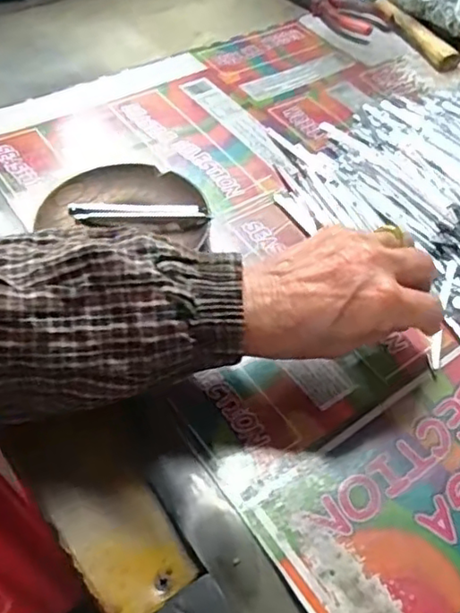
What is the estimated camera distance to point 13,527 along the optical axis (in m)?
0.612

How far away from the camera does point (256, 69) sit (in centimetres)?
58.1

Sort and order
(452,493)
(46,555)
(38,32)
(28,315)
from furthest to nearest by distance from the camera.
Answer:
1. (46,555)
2. (38,32)
3. (452,493)
4. (28,315)

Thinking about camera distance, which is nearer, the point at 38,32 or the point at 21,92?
the point at 21,92

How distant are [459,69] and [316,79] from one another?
0.495 feet

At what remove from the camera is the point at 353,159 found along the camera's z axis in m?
0.472

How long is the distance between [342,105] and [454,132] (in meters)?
0.115

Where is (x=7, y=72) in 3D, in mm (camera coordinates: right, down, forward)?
(-196, -210, 555)

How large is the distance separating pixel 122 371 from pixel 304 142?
0.965 ft

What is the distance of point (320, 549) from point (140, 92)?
16.74 inches

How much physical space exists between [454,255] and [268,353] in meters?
0.182

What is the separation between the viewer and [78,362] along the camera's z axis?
0.294 metres

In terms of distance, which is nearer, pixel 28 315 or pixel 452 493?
pixel 28 315

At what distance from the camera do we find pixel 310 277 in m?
0.311

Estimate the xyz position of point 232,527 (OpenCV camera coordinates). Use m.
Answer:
(0.002, 0.111, 0.304)

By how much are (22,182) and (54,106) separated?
100 mm

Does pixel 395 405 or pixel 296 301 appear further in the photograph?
pixel 395 405

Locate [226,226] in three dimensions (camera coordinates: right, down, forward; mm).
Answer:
(-1, -59, 442)

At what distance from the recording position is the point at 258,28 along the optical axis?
623 mm

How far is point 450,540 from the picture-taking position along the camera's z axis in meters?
0.305

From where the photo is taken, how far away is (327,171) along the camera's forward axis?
0.469 meters

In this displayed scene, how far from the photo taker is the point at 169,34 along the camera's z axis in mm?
613

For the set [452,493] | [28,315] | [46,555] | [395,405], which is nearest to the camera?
[28,315]
